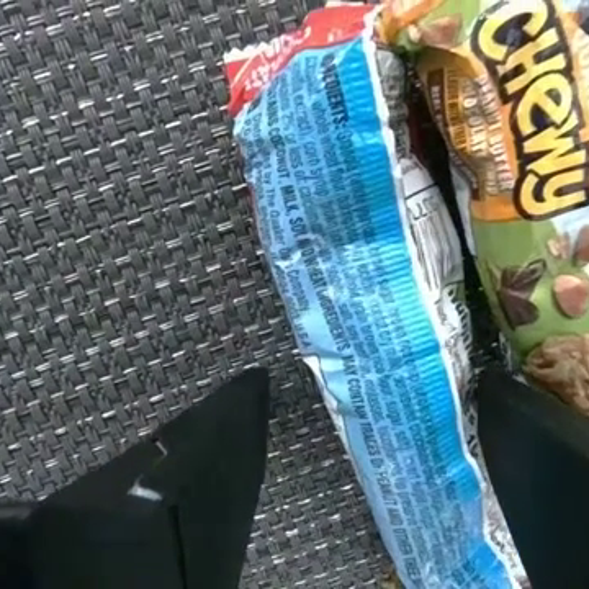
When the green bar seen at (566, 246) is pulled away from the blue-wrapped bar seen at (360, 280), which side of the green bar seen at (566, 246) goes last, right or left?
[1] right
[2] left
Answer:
2
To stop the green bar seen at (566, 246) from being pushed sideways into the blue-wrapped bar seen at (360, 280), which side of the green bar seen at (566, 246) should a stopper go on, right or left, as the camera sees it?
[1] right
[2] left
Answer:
2
